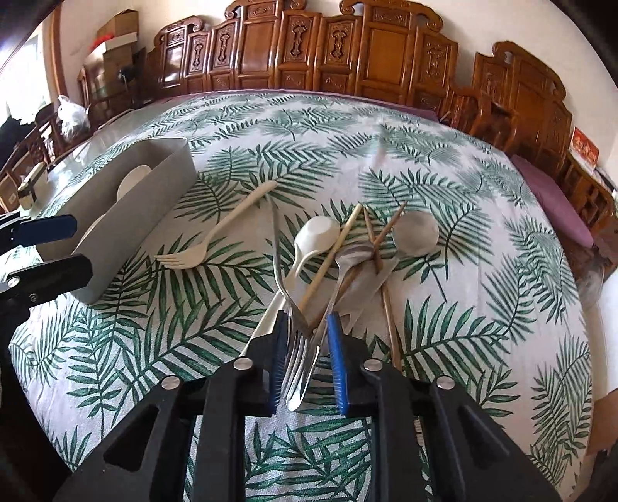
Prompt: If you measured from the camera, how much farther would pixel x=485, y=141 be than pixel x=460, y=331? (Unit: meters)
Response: roughly 0.349 metres

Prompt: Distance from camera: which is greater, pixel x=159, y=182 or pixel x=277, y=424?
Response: pixel x=159, y=182

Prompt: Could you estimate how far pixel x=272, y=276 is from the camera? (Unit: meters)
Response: roughly 0.176 metres

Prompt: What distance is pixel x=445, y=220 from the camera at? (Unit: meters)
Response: roughly 0.224 metres

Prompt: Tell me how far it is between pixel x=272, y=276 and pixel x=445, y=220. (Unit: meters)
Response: roughly 0.190 metres

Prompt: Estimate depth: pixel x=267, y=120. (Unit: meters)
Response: roughly 0.384 metres

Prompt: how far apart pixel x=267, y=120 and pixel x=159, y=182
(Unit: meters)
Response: roughly 0.273 metres

